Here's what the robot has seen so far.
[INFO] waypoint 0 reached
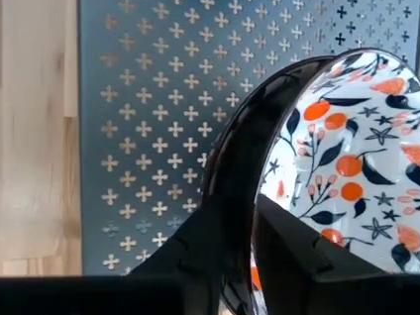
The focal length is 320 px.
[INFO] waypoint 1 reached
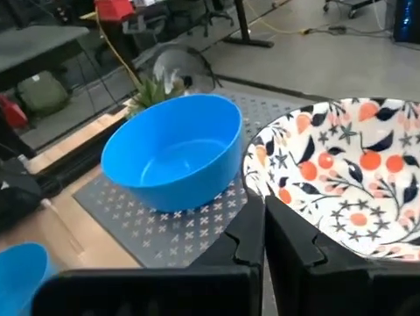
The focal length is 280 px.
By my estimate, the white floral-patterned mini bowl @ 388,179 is 0.162m from the camera.
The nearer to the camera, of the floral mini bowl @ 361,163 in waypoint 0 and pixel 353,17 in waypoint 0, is the floral mini bowl @ 361,163 in waypoint 0.
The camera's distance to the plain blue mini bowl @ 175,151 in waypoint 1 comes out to 0.290m.
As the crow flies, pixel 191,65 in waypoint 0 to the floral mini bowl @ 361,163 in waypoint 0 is 0.191m.
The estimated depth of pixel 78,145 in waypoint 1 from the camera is 0.649m.
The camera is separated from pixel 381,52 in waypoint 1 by 2.293m.
